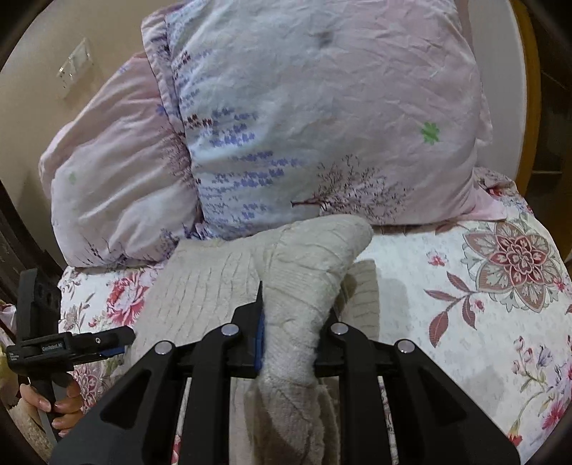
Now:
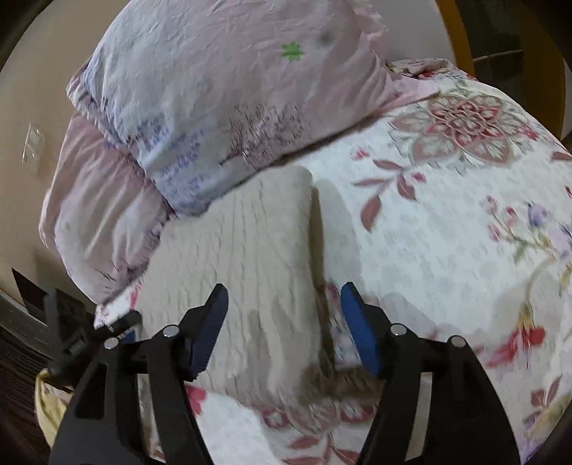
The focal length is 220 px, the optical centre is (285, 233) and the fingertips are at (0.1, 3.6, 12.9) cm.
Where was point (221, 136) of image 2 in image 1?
[313, 177]
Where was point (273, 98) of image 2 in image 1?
[389, 170]
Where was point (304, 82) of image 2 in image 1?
[424, 170]
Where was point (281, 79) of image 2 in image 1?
[407, 155]
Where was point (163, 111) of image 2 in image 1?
[259, 112]
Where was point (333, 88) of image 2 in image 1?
[441, 187]
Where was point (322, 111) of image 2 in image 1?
[422, 203]
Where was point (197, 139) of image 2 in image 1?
[283, 165]
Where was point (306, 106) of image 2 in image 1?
[413, 193]
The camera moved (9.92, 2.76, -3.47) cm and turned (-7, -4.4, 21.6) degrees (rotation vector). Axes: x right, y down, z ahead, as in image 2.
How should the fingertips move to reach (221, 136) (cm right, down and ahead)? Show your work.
Same point in image 1: (313, 177)
Lens distortion: too large to triangulate
Depth by eye ≈ 25.5 cm
Right of the camera ≈ -8.2 cm
Down from the camera ≈ -12.6 cm
From the fingertips = (right, down, depth) - fingertips = (-8.2, -12.6, 25.5) - (0.1, 3.6, 12.9) = (-8.3, -16.2, 12.6) cm
If I closed now, would that point be between the fingertips? no
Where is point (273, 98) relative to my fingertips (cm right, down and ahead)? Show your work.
Same point in image 1: (389, 170)
Lens distortion: too large to triangulate
Depth by eye ≈ 21.8 cm
Right of the camera ≈ -1.3 cm
Down from the camera ≈ -15.5 cm
From the fingertips = (right, down, depth) - fingertips = (-1.3, -15.5, 21.8) - (0.1, 3.6, 12.9) = (-1.4, -19.1, 8.9) cm
If I closed now, would that point be between the fingertips? no
